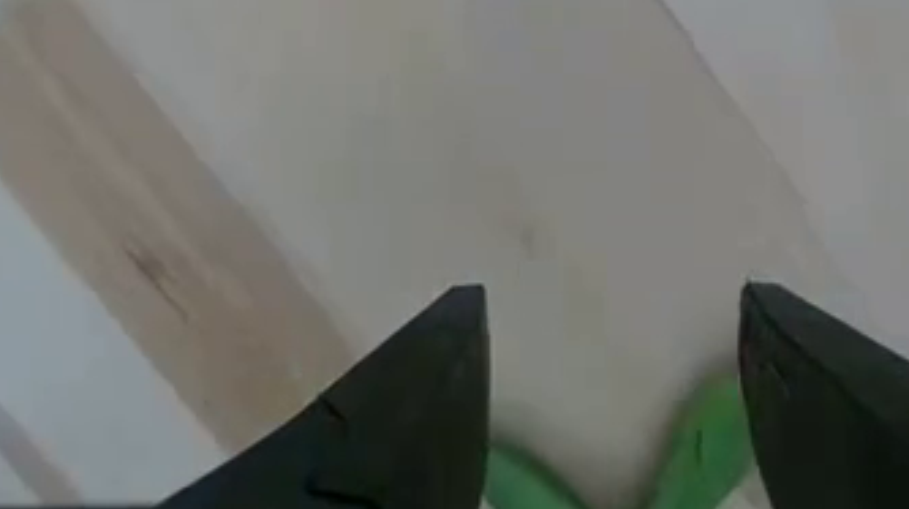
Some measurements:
Q: I need the offset from my fingertips to the green chilli at (711,458) along my own left/right, up/down and forward/back axes. Report lengths in mm. Roughly is fine. Reply in plain English.
A: You'd move 28 mm right, 67 mm down and 59 mm forward.
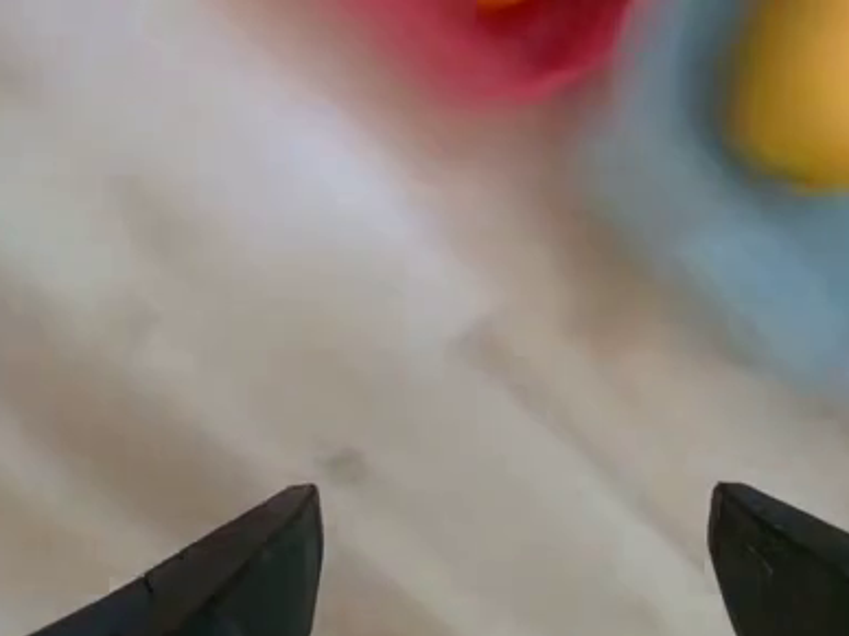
Q: I need the offset from my fingertips to the fruit at (847,64) along my own left/right, up/down and forward/back axes. Report lengths in mm. Roughly is fine. Reply in plain English.
A: You'd move 89 mm right, 72 mm up and 101 mm forward.
